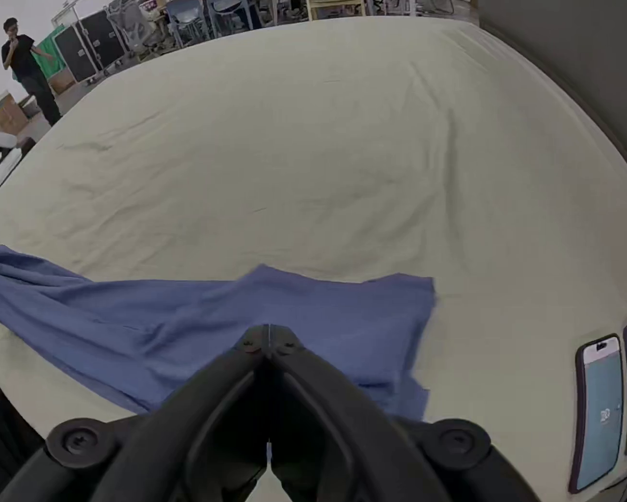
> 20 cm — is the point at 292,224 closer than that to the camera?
no
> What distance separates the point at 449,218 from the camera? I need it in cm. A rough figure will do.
The point at 449,218 appears at a camera distance of 30 cm.
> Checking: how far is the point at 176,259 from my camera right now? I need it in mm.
The distance between the lens and the point at 176,259 is 308 mm.
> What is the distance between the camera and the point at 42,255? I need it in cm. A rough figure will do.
From the lens, the point at 42,255 is about 34 cm away.
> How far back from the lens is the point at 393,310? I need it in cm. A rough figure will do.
The camera is separated from the point at 393,310 by 24 cm.
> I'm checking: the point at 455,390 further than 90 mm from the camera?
yes
